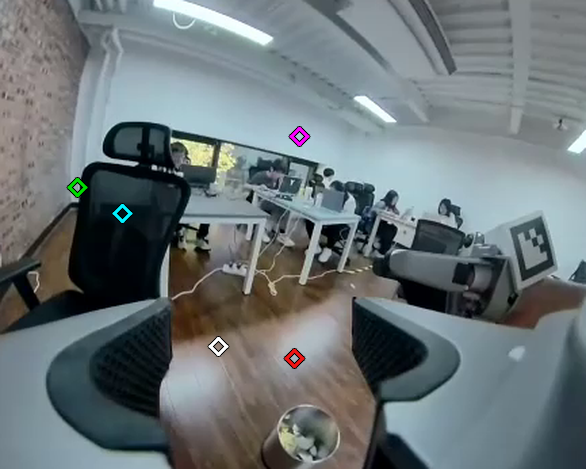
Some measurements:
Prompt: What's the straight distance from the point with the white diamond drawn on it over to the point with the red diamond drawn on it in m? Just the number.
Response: 0.49

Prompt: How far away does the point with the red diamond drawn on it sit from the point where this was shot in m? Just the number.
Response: 1.28

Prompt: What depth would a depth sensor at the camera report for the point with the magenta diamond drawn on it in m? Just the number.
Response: 3.97

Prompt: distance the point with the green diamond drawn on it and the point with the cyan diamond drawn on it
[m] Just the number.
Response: 2.72

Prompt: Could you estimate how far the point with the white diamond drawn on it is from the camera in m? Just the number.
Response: 1.19

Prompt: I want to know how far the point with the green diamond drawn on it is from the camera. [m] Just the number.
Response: 1.89

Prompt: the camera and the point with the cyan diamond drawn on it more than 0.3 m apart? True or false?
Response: True

